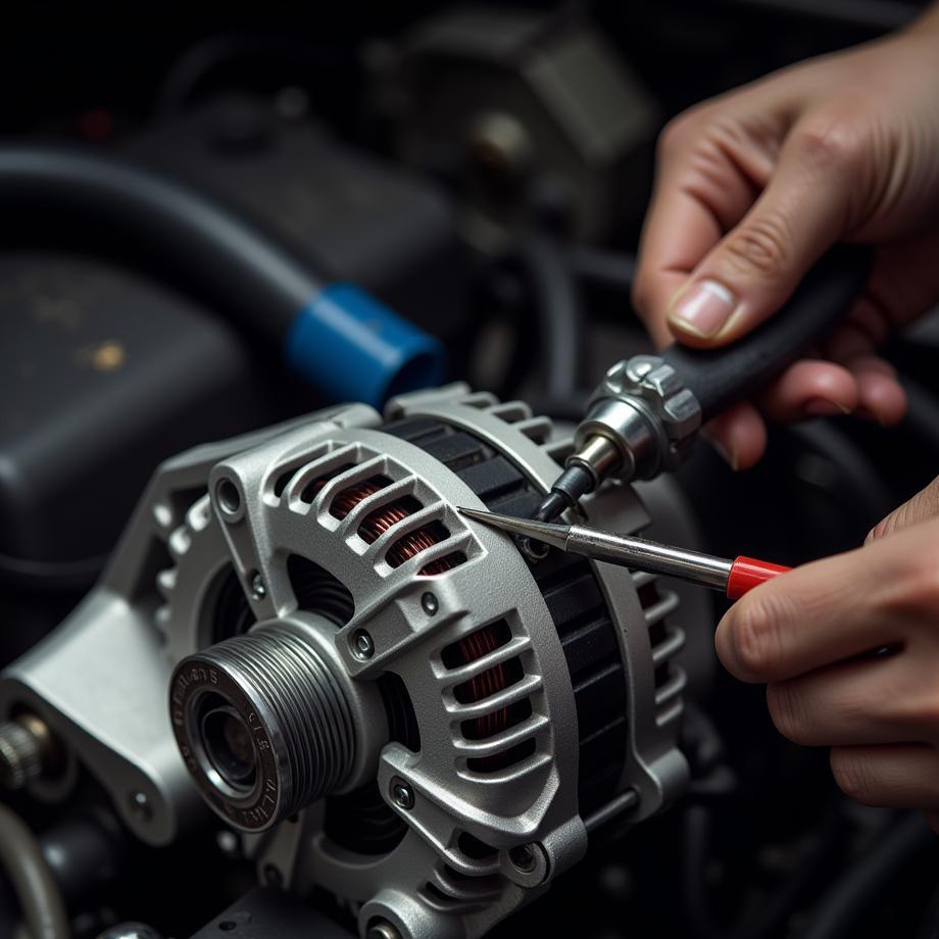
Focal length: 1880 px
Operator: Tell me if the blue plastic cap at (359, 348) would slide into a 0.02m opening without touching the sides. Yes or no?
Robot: no
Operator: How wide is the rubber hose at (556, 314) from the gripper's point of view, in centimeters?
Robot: approximately 1.7cm
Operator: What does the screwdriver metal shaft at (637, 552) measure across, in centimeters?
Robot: approximately 0.7cm
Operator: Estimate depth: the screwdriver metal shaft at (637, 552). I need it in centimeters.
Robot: approximately 44.9cm
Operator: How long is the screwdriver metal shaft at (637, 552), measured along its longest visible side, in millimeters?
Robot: approximately 79mm
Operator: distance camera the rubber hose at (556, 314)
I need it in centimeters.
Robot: approximately 67.6cm
